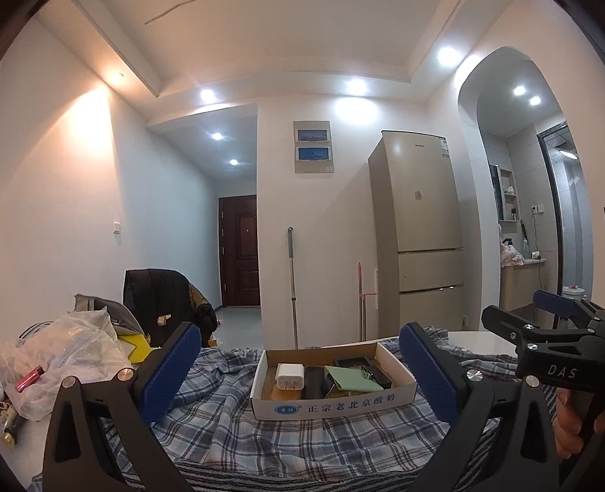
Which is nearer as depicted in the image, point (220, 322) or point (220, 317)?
point (220, 322)

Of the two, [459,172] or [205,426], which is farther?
[459,172]

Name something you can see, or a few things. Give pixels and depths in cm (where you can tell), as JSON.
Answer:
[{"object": "shallow cardboard box", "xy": [332, 407], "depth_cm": 26.6}, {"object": "blue plaid cloth", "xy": [300, 438], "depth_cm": 22.6}, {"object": "black tray", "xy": [353, 362], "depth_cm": 42.9}, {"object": "pink lighter", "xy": [28, 378]}, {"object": "white charger", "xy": [289, 375], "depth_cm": 32.4}, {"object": "black block", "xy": [313, 380], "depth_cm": 36.4}]

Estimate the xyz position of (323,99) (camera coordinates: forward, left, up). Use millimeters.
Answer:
(1943, -195, 1379)

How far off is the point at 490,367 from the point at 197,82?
2.452 meters

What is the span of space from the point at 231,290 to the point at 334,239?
124.82 inches

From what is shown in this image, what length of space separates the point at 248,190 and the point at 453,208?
3.858 meters

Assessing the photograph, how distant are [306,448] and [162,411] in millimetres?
231

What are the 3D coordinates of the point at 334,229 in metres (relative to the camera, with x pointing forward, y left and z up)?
(1.873, -0.251, 0.130)

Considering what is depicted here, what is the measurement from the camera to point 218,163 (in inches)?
139.36

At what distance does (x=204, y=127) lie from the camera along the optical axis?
7.687 feet

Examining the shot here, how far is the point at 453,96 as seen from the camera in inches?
57.85

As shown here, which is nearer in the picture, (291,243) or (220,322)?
(291,243)

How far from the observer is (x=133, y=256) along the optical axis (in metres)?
1.867

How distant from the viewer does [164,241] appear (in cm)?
249.5

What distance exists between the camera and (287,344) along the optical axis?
1793mm

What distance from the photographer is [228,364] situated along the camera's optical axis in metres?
0.441

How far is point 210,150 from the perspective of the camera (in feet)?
9.859
